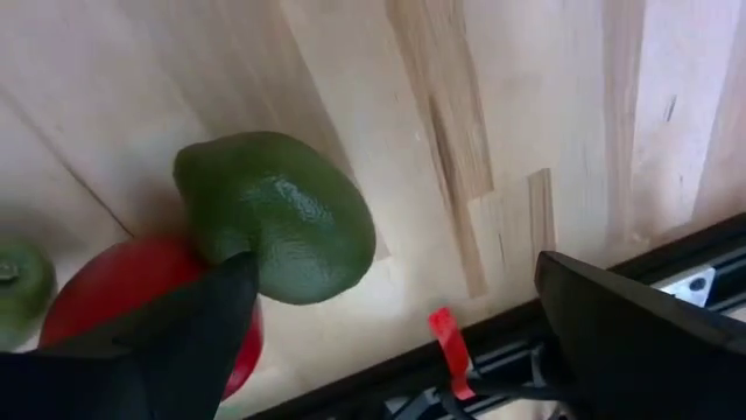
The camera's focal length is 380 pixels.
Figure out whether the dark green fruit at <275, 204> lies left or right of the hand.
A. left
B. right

A.

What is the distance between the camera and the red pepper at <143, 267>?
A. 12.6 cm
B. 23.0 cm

A.

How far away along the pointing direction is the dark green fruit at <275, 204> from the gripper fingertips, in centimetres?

1.6 cm

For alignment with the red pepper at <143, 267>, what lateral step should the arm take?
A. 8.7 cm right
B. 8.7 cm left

B.

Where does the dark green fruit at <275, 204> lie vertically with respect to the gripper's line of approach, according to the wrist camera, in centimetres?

1.5 cm up

